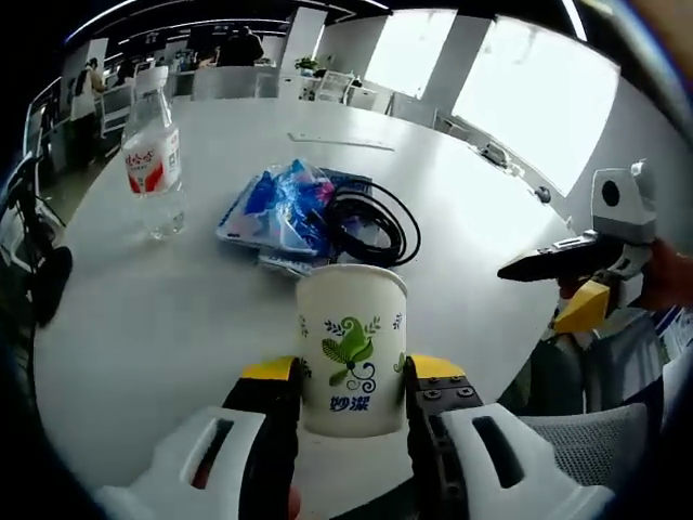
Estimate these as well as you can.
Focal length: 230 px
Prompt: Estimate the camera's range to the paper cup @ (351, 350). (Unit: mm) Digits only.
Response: 92

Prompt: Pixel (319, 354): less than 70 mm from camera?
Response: Nope

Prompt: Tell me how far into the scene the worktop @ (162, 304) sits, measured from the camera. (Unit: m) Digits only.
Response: 0.142

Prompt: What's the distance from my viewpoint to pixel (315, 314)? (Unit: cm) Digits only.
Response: 10.3

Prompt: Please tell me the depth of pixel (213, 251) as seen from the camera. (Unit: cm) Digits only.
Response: 19.6

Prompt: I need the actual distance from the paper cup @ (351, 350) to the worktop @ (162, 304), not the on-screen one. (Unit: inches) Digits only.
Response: 6.7

